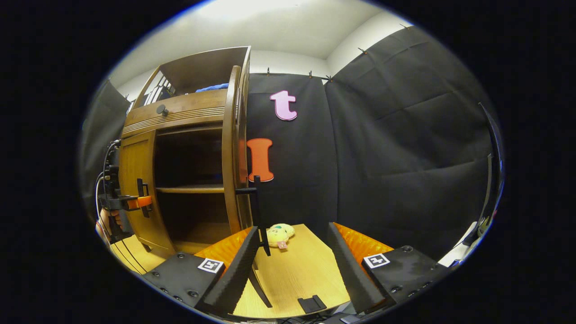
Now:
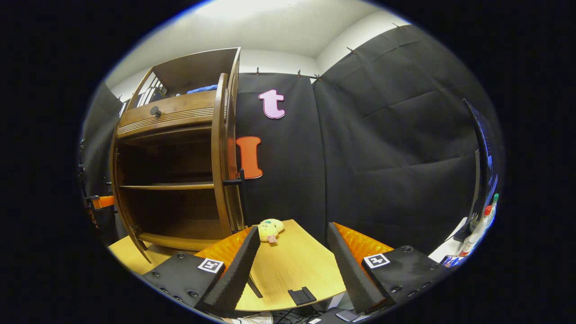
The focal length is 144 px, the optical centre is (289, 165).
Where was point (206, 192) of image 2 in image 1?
[217, 195]
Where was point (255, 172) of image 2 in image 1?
[266, 175]
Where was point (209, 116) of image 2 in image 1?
[219, 115]
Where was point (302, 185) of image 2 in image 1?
[314, 189]
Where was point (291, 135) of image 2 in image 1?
[304, 137]
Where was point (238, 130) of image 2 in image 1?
[249, 132]
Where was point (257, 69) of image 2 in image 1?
[268, 69]
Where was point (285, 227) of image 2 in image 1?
[296, 232]
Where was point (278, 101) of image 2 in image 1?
[290, 103]
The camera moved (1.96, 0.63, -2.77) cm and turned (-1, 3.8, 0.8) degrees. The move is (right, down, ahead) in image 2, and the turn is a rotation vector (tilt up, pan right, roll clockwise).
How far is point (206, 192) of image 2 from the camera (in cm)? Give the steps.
Match in image 1: (217, 195)
Lens distortion: too large to triangulate
Depth: about 66.6 cm
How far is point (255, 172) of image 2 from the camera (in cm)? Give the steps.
Match in image 1: (266, 175)
Lens distortion: small
Corrected for the turn = (266, 175) rotated by (1, -3.8, -0.8) degrees = (256, 173)
Disparity in x = 256 - 255 = 1 px, too small to triangulate
Depth: about 105.2 cm
